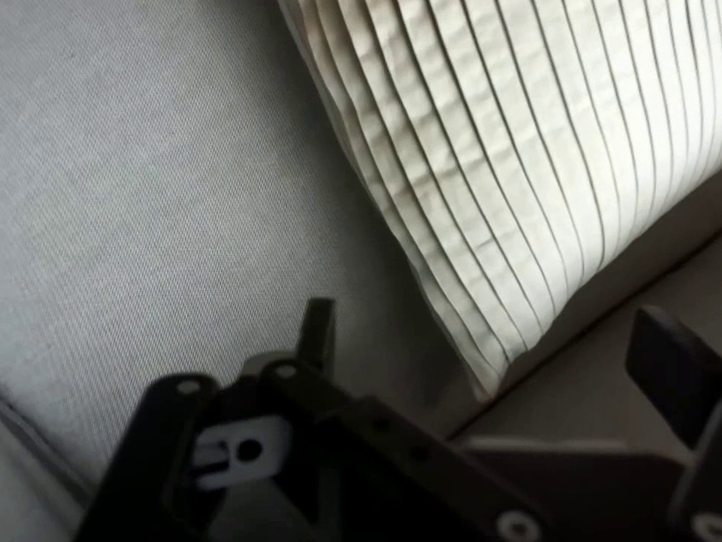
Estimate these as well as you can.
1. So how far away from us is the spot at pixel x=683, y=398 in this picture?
It's about 13.1 cm away.
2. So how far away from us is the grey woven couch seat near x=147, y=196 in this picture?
It's about 33.4 cm away.
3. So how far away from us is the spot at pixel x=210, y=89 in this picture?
It's about 33.5 cm away.
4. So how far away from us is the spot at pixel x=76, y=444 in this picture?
It's about 34.7 cm away.
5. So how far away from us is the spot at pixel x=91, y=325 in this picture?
It's about 33.7 cm away.
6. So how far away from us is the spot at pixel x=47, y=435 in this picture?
It's about 34.3 cm away.
